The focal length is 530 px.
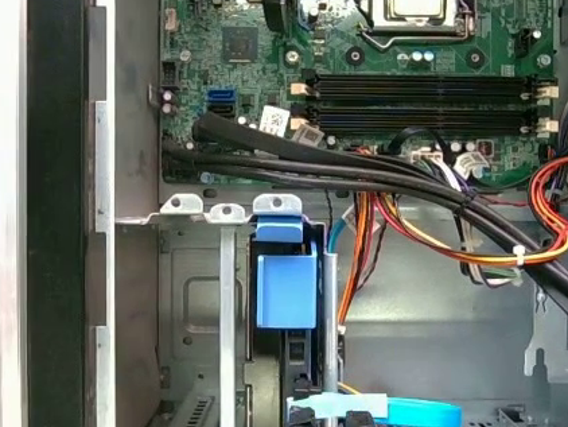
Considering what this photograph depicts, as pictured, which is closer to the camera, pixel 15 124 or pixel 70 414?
pixel 70 414

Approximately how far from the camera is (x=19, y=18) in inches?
13.86

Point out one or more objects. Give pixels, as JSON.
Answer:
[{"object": "light blue flat data cable", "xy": [407, 411]}]

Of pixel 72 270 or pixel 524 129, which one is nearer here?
pixel 72 270

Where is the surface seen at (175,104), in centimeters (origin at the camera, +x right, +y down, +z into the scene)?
(-6.6, -6.7, 33.0)

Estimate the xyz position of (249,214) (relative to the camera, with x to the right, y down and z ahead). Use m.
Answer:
(-0.012, 0.001, 0.192)

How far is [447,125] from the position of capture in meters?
0.321

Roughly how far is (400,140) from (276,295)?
150mm

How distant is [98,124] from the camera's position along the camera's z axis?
18.0cm

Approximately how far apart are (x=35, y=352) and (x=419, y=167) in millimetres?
193

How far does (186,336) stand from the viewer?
0.342m

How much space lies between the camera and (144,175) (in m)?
0.300

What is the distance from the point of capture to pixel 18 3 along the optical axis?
35.2cm

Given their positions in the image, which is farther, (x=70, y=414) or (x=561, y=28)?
(x=561, y=28)

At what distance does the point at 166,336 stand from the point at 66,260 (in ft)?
0.589

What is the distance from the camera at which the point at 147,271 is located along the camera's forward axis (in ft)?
1.033

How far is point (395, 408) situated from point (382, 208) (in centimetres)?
11.3

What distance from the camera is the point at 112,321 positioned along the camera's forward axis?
0.598 feet
